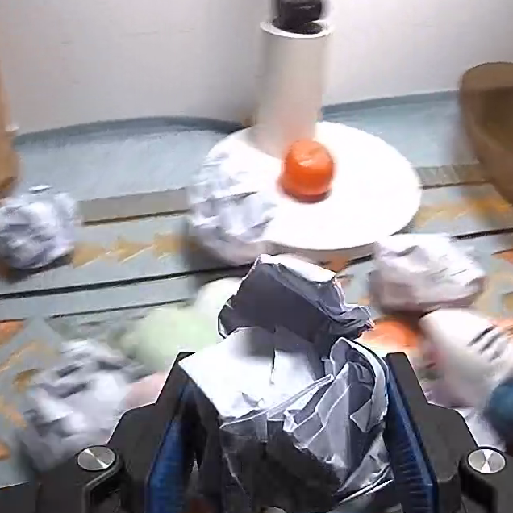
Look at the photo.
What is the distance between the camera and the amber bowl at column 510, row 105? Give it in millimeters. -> About 453 millimeters.
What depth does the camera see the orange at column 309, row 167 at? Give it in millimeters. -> Depth: 322 millimeters.
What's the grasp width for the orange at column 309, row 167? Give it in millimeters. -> Just about 33 millimeters.
